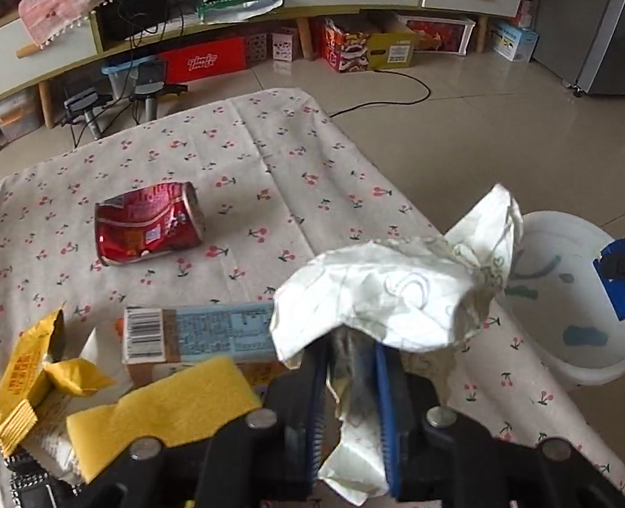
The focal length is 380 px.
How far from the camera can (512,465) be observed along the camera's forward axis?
0.199 feet

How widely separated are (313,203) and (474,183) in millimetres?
638

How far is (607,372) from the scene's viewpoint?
235 millimetres

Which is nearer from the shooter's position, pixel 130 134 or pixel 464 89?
pixel 130 134

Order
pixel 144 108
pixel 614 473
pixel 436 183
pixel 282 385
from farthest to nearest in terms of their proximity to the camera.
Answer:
pixel 144 108
pixel 436 183
pixel 614 473
pixel 282 385

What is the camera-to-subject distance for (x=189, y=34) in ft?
3.223

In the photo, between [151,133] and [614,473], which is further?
[151,133]

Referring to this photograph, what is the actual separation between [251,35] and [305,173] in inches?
38.25

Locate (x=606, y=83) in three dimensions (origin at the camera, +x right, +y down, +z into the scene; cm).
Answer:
(122.0, -72.9, 112.7)

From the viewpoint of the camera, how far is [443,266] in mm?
96

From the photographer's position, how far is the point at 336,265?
0.107 meters

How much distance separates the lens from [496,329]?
0.256 meters

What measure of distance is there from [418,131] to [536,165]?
34.5 centimetres

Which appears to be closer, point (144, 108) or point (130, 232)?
point (130, 232)

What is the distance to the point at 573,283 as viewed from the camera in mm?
381

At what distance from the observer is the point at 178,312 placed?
182 mm

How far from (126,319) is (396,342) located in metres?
0.139

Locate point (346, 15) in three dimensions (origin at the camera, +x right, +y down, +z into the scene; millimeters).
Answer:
(97, -797, 1087)

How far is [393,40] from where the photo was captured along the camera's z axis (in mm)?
1068

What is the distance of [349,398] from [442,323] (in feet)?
0.127

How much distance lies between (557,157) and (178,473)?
1177mm

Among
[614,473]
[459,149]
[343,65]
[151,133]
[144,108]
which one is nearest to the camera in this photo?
[614,473]

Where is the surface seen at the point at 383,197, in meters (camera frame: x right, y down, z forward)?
(0.064, -0.051, 0.338)
